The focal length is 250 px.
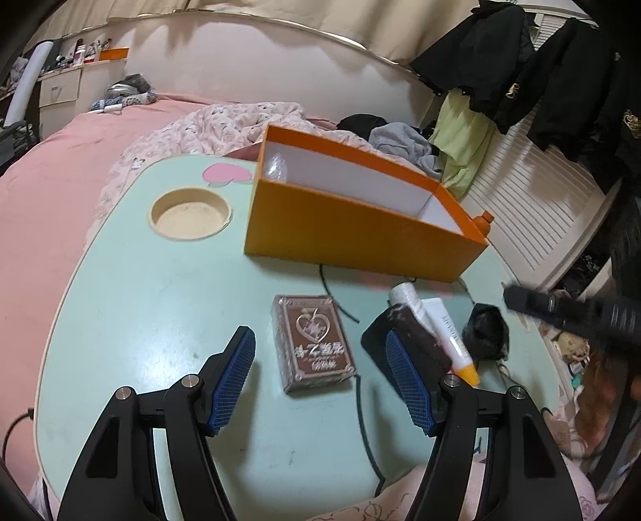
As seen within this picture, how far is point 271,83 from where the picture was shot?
1.02m

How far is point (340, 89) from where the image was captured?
42.45 inches

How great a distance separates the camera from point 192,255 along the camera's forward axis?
0.542 ft

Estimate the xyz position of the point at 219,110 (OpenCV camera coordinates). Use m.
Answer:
(-0.380, -0.610, 0.735)

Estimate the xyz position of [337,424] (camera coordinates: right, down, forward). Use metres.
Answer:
(0.010, 0.087, 0.122)

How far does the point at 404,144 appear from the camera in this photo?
105.7 centimetres

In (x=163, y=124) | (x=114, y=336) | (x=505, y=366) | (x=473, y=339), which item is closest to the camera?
(x=114, y=336)

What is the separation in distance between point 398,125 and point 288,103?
1.831ft

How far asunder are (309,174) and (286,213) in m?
0.13

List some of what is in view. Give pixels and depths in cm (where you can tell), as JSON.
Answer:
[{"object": "orange box", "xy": [361, 237], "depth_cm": 19.0}, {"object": "black cord", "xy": [361, 421]}, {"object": "mint table", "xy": [160, 301], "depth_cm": 13.3}, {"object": "brown card box", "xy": [315, 347], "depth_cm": 12.8}, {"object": "roll", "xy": [405, 297]}, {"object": "pink bed", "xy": [60, 160]}]

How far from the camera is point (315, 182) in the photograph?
27.8 centimetres

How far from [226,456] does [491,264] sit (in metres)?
0.46

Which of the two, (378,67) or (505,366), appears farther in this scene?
(378,67)

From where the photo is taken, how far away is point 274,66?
944 mm

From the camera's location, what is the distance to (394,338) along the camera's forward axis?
104 mm

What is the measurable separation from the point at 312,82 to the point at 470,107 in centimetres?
80.8

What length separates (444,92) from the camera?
0.90 m
